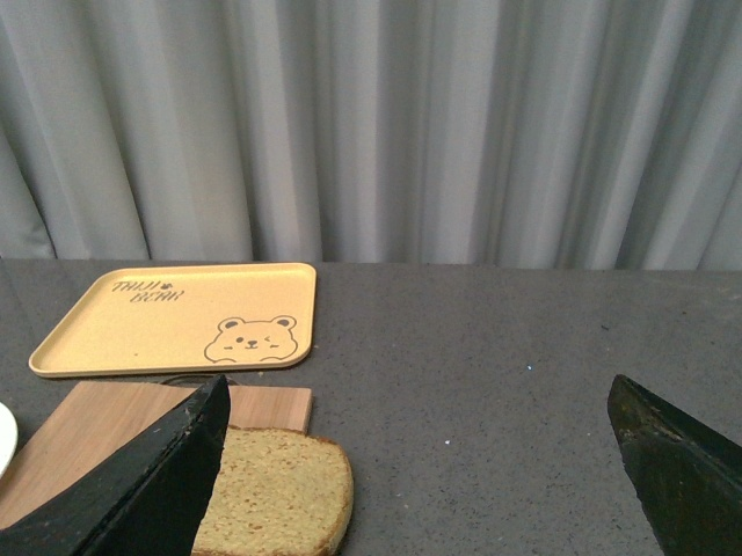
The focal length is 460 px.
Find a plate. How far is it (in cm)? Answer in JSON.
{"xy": [220, 317], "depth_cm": 59.0}
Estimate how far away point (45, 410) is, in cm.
45.1
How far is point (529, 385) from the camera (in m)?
0.487
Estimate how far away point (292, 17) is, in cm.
57.0
